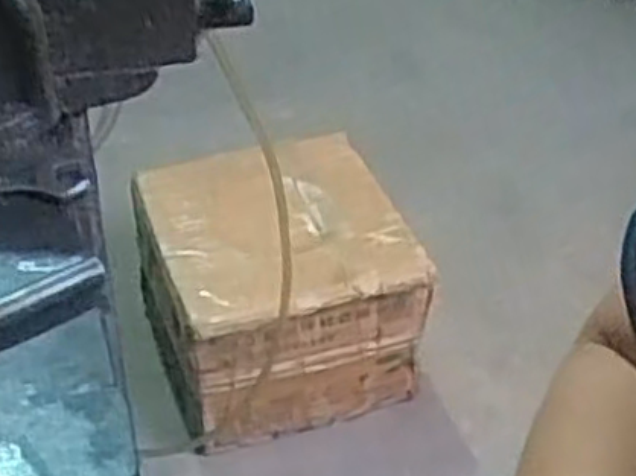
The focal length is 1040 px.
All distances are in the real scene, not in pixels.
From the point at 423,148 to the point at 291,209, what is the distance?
0.784 metres

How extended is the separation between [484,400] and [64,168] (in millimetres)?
799

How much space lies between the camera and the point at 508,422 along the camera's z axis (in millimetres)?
1274

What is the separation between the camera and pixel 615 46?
2.140m

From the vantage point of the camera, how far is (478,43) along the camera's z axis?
6.785 ft

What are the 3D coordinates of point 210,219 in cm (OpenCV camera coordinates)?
(-12.6, -2.1, 120.9)

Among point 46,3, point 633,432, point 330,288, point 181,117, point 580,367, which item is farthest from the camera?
point 181,117

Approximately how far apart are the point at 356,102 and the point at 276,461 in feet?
2.883

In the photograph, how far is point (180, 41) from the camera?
26.78 inches

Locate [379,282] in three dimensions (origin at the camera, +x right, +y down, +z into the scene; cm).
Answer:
(6.7, 4.9, 114.2)

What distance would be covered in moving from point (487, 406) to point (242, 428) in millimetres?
313

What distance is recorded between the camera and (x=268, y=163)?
126.6 cm

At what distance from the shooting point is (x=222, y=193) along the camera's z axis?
123.5cm

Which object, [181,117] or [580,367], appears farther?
[181,117]

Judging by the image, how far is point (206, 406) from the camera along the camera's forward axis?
115.0 centimetres

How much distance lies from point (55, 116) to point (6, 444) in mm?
257

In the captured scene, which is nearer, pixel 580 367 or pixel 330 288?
pixel 580 367

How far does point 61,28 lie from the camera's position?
629mm

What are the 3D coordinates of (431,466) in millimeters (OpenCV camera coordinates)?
(135, 272, 1230)

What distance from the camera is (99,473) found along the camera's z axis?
0.464 meters

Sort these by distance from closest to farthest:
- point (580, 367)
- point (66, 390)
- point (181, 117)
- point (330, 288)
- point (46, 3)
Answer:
point (580, 367)
point (66, 390)
point (46, 3)
point (330, 288)
point (181, 117)

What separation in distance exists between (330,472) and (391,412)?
4.67 inches

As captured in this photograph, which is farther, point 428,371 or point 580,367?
point 428,371
